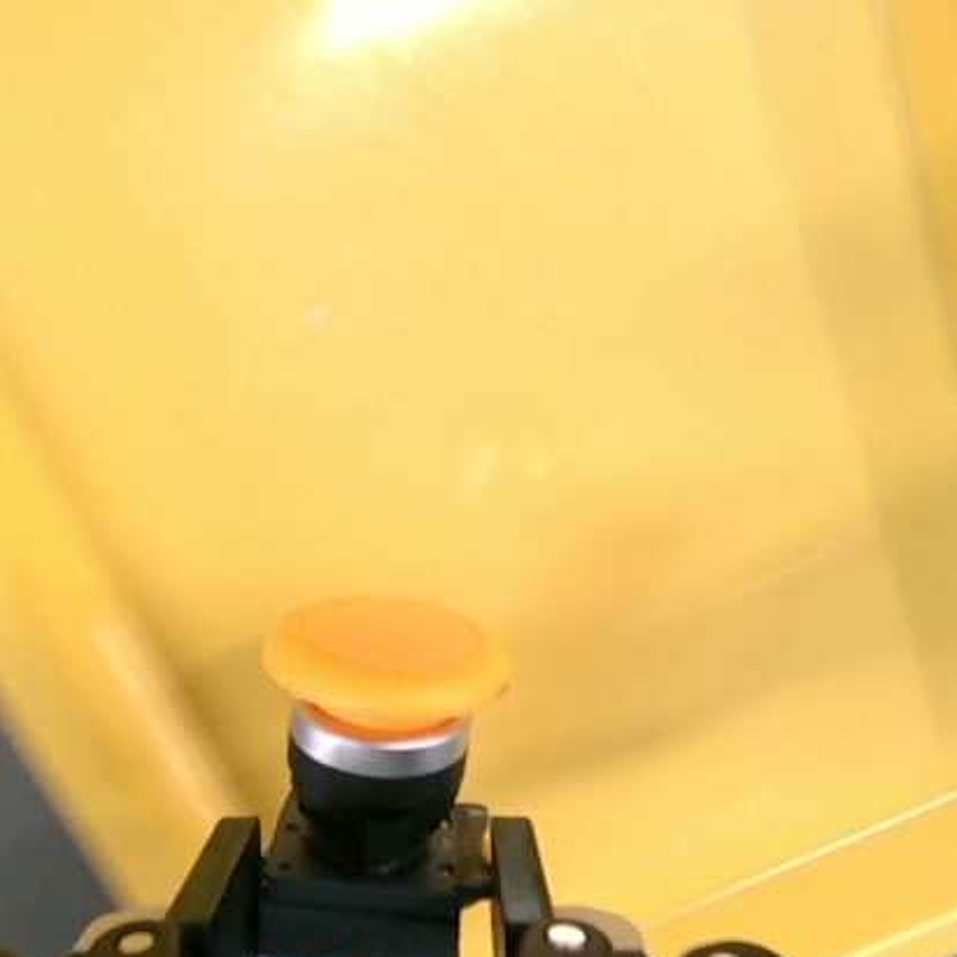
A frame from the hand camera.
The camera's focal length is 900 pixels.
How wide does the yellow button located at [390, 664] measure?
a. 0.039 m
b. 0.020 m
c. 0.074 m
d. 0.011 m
a
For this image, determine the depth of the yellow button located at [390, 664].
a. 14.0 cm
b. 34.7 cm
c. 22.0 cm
a
